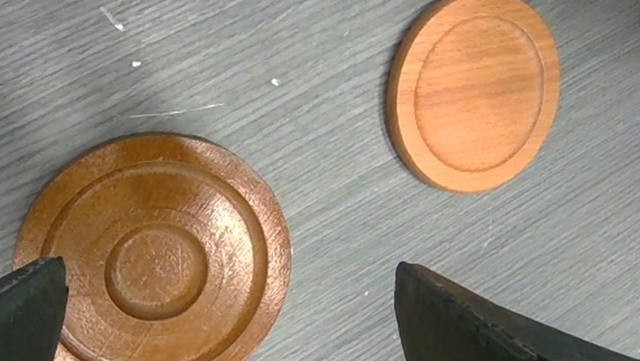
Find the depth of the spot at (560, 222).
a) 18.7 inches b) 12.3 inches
b
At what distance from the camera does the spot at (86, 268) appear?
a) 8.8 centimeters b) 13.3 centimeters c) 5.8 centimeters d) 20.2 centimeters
d
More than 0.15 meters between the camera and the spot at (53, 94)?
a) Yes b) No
a
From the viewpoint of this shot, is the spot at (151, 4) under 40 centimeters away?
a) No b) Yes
b
